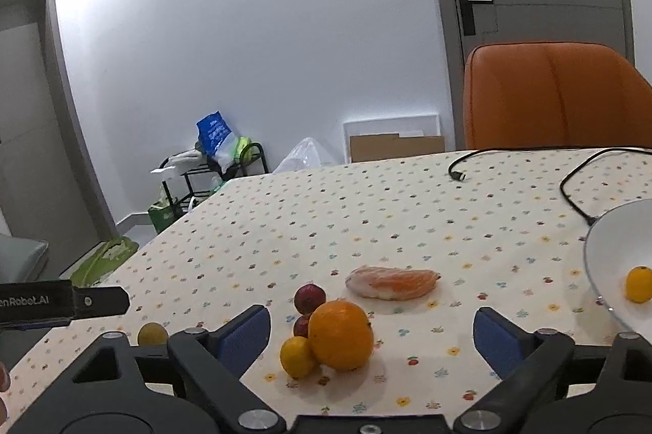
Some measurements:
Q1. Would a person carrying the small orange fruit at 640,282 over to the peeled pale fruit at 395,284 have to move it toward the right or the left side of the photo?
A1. Left

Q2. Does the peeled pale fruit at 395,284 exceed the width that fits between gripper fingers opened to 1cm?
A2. Yep

